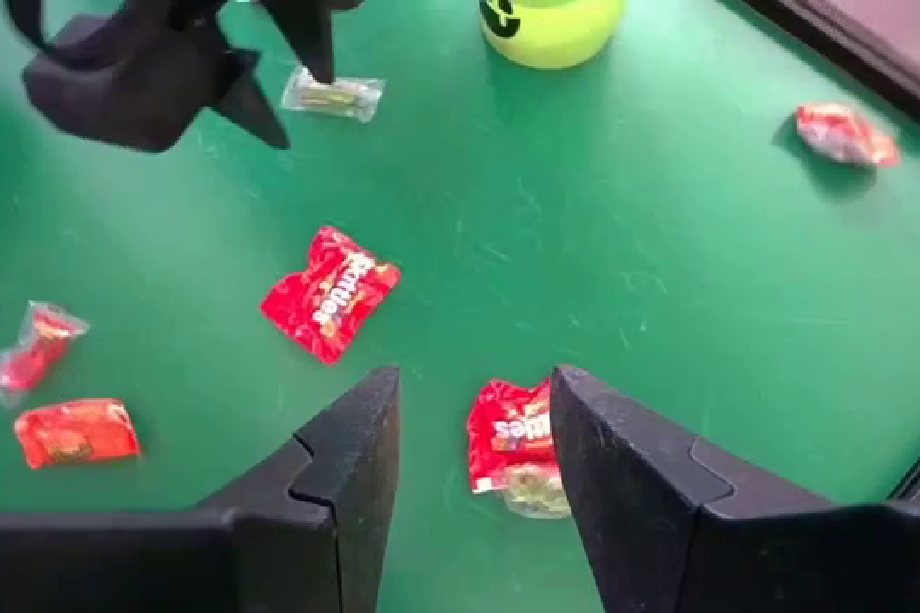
how should the end effector move to reach the red packet near (77, 431), relative to itself
Round it. Answer: 9 in left, 6 in down, 8 in forward
Checking alignment with the red candy pack near (324, 298): does the arm go left or right? Answer: left
how far do I still have to push forward to be even with the red candy pack near (324, 298)
Round it. Answer: roughly 10 in
